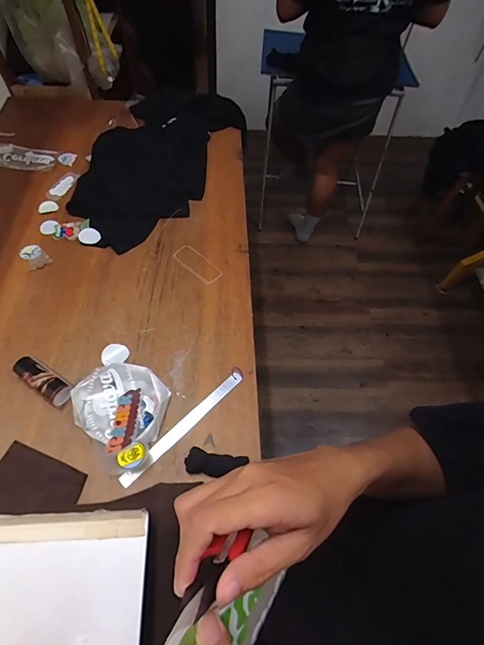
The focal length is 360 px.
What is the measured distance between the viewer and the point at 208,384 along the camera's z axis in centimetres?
84.1

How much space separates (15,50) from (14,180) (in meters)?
0.64

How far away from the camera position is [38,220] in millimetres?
1066

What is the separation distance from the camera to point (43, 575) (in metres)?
0.50

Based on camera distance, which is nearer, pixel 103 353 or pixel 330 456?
pixel 330 456

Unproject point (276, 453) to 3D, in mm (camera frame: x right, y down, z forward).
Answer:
(149, 559, 1529)

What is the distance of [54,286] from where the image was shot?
3.111ft

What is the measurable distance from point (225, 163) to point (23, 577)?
3.888 feet

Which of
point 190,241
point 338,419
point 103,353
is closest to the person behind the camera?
point 103,353

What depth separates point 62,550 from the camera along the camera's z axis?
51.6 centimetres

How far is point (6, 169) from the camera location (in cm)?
118.3

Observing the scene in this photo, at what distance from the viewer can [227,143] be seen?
1300mm

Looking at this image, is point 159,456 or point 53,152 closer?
point 159,456

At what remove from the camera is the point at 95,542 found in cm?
52.8

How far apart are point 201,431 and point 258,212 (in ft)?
5.28

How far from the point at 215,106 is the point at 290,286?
902 mm

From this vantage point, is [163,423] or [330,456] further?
[163,423]

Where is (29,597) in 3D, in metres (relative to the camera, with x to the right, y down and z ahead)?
(-0.287, 0.372, 0.486)

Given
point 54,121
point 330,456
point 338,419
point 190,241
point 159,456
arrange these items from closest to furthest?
point 330,456
point 159,456
point 190,241
point 54,121
point 338,419

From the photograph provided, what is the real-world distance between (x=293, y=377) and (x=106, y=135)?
1.26 m

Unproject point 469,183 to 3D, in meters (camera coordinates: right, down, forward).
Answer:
(1.393, -0.852, 2.204)

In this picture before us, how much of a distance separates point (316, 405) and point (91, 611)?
4.260 feet

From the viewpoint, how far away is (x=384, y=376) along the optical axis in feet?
5.71
